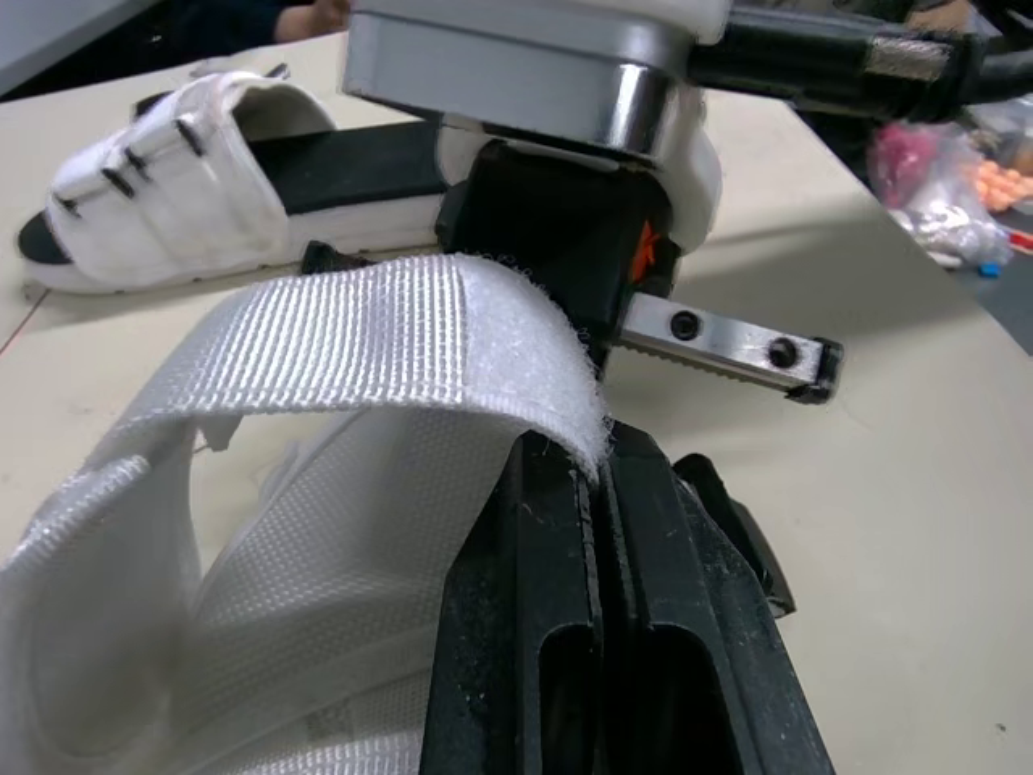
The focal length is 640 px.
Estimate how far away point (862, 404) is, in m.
0.19
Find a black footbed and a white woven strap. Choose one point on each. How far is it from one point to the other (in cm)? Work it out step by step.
Black footbed: at (325, 170), depth ≈ 30.7 cm
White woven strap: at (167, 201), depth ≈ 27.3 cm
Difference in the image plane ≈ 6.4 cm
Depth difference = 30.7 - 27.3 = 3.4 cm
Distance = sqrt(difference in the image plane^2 + depth difference^2) = sqrt(6.4^2 + 3.4^2) = 7.2 cm
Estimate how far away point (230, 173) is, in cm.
26.7
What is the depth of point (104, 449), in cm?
7.0
